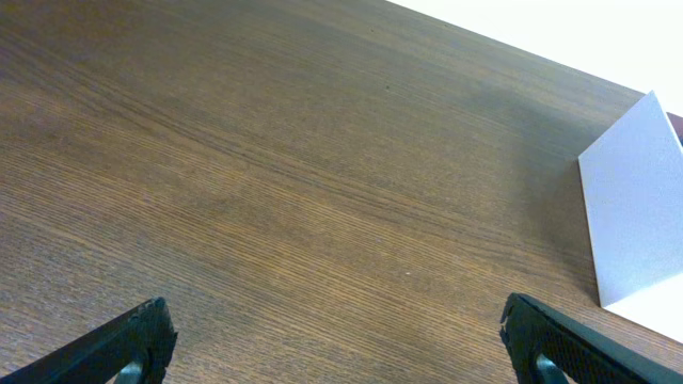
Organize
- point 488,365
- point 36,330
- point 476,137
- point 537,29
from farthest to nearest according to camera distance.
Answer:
point 537,29 > point 476,137 > point 488,365 > point 36,330

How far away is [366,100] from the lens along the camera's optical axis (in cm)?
36.7

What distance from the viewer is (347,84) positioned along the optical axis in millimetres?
378

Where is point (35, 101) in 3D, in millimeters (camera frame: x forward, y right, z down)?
(275, -247, -73)

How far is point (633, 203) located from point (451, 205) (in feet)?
0.469

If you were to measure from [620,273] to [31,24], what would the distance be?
0.563 metres

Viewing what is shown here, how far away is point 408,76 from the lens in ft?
1.364

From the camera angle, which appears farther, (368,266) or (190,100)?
(190,100)

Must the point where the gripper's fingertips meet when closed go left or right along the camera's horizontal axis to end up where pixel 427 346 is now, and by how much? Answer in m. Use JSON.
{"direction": "right", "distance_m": 0.054}

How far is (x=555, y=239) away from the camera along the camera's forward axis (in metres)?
0.299

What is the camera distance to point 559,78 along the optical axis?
0.502 metres

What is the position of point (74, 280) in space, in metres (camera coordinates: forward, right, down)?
(0.199, -0.157, 0.051)

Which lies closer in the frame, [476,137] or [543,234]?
[543,234]

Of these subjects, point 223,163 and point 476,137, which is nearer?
point 223,163

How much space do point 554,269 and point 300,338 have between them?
210mm

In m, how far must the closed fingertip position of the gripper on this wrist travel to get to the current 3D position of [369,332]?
0.134

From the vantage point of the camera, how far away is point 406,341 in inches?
8.56

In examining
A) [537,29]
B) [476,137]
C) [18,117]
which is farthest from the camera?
[537,29]

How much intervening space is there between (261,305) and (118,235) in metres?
0.104

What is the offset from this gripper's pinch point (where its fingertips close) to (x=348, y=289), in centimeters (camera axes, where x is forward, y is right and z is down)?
(13.6, 0.4, 3.1)

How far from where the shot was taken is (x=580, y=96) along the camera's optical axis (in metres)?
0.479

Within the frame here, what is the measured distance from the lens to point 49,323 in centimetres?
18.4

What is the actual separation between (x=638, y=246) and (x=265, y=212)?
10.91 inches

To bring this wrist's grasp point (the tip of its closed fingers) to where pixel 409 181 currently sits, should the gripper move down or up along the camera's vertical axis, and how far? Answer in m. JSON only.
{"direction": "up", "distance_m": 0.043}

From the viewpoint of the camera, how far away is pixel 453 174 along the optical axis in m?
0.324

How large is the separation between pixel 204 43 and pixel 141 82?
9.2 centimetres

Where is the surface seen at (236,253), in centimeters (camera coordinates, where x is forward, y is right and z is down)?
(23.1, -7.2, 4.0)
